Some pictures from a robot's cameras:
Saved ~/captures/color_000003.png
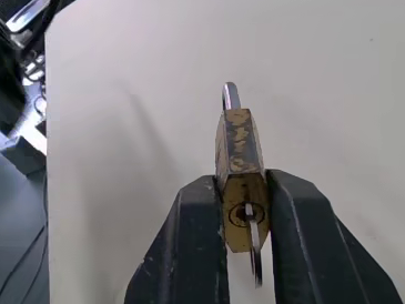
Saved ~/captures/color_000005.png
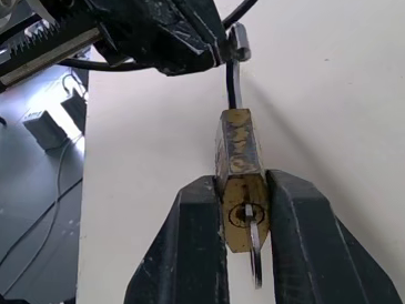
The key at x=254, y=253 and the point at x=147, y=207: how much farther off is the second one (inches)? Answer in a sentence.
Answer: The point at x=147, y=207 is 7.0 inches farther back.
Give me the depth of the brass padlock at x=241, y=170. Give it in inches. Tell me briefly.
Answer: Estimated at 3.7 inches.
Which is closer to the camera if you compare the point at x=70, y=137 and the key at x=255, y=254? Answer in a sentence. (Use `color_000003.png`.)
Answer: The key at x=255, y=254 is closest.
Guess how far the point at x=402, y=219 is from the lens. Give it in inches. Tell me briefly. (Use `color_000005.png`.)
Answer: About 7.8 inches from the camera.
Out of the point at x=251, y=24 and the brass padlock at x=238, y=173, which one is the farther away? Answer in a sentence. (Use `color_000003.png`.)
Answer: The point at x=251, y=24 is more distant.
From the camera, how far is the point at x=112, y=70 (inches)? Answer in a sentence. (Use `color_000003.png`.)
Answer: That's 16.3 inches.
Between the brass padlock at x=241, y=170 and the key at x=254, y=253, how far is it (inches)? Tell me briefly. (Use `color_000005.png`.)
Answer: Roughly 0.7 inches in a straight line.
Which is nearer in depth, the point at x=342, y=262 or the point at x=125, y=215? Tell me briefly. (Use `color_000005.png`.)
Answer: The point at x=342, y=262, by the look of it.
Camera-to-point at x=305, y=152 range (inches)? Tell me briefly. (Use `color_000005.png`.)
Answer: Depth: 9.8 inches.
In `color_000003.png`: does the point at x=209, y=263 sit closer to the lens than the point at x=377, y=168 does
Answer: yes
